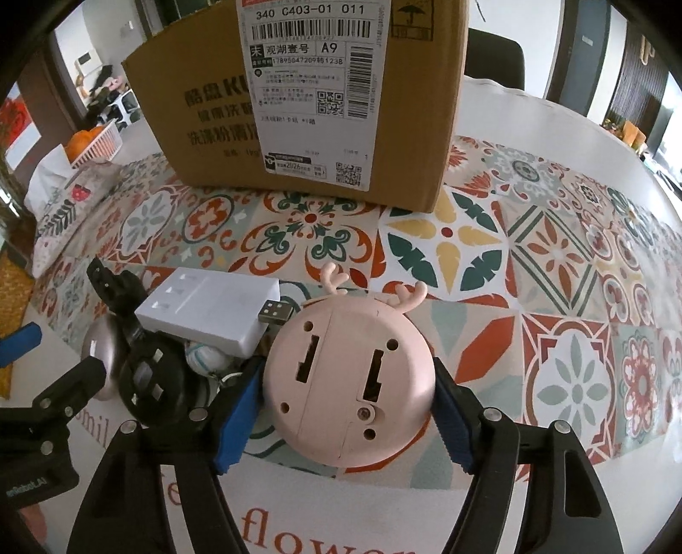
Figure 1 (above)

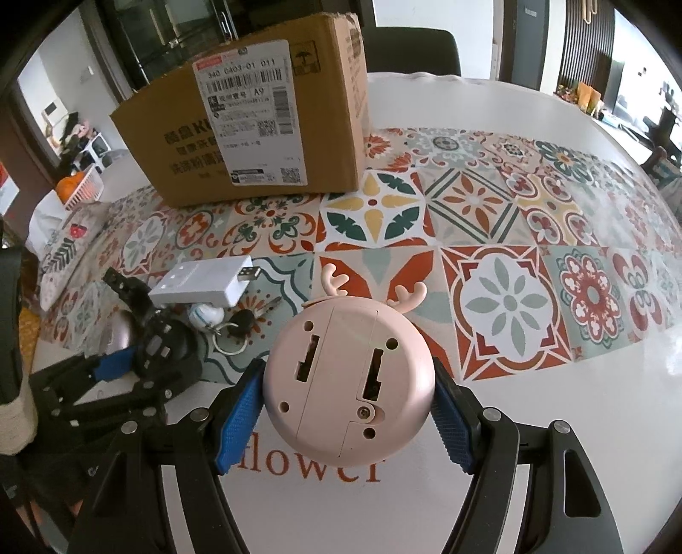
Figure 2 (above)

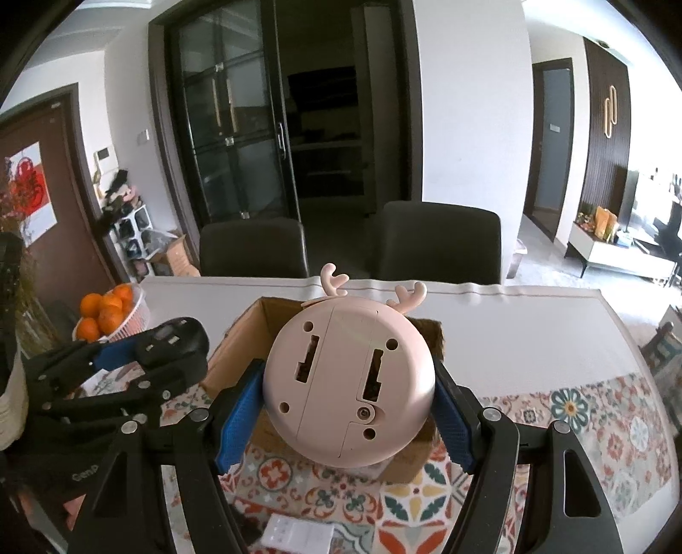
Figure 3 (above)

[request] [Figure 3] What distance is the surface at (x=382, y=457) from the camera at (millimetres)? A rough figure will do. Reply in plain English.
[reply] Around 83 mm.
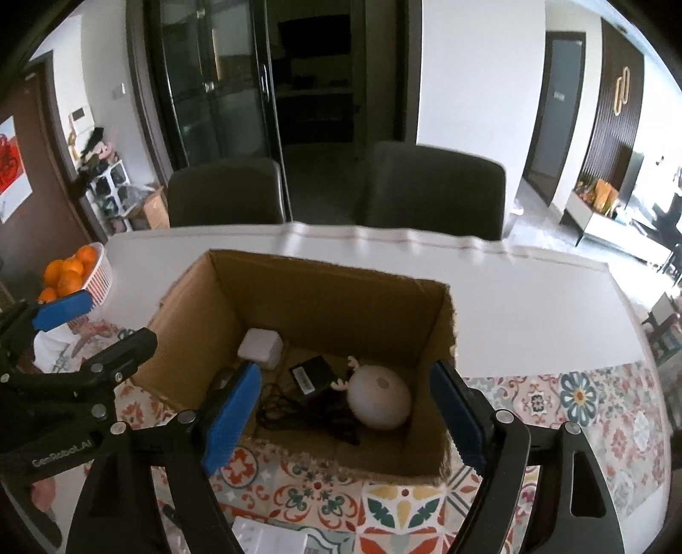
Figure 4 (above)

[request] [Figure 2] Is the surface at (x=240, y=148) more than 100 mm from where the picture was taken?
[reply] yep
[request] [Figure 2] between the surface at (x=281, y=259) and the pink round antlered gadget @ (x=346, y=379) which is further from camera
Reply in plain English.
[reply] Farther: the surface at (x=281, y=259)
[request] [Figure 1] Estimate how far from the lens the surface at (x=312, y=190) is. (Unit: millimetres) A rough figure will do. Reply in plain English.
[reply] The camera is 175 mm from the surface at (x=312, y=190).
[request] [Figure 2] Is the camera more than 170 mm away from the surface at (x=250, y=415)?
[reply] nope
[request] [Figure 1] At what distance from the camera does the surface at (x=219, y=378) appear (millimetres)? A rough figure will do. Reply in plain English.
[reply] The depth is 121 mm.
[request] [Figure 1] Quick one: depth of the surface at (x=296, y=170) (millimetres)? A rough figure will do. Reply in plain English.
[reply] Its depth is about 159 mm.
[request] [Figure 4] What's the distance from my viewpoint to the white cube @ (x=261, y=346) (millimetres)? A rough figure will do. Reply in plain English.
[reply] That's 293 mm.
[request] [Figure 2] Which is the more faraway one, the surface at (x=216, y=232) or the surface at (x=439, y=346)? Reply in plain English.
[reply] I'd go with the surface at (x=216, y=232).
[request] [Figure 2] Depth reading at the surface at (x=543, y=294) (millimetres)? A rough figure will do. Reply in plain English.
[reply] Somewhere near 154 mm.
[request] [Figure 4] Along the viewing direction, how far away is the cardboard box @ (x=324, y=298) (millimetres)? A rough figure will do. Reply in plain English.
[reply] 243 mm from the camera.
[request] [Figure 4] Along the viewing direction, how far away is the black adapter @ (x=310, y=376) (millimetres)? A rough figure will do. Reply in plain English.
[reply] 272 mm from the camera.
